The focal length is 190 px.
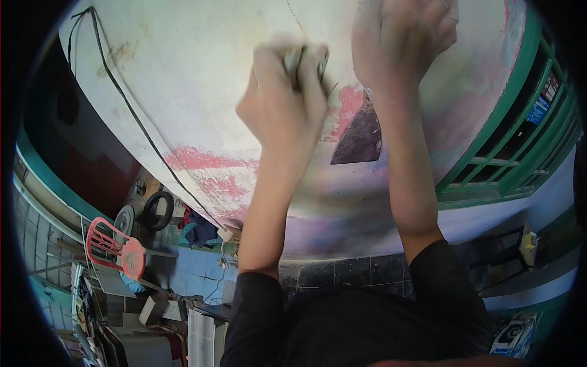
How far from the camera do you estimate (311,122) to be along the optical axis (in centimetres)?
17.4

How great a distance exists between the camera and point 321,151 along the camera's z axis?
310 mm

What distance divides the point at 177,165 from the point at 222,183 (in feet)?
0.38

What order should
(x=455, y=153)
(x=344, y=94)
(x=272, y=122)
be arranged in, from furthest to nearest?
1. (x=455, y=153)
2. (x=344, y=94)
3. (x=272, y=122)

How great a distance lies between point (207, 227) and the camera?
1148 millimetres

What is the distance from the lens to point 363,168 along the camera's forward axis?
0.35m

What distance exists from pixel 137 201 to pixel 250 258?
102.44 inches

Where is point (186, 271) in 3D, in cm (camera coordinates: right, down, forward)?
(-109.9, 83.8, 140.8)

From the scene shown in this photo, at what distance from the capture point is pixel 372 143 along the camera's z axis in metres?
0.28

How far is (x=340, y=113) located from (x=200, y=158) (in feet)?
0.87

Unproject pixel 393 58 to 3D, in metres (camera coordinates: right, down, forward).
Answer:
(0.076, -0.103, 0.114)

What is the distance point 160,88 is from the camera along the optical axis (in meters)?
0.18

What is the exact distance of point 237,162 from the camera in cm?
33.7

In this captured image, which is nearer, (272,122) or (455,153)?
(272,122)

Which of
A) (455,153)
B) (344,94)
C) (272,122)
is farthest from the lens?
(455,153)

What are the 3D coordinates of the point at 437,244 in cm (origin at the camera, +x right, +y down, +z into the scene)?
(23.0, 10.2, 24.4)

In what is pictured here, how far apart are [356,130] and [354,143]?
0.03 meters

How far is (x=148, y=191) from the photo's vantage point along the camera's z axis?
1.92 meters

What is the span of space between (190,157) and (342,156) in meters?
0.28

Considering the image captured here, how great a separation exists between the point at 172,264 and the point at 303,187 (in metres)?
1.82

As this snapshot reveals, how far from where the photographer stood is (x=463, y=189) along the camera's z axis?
509 millimetres
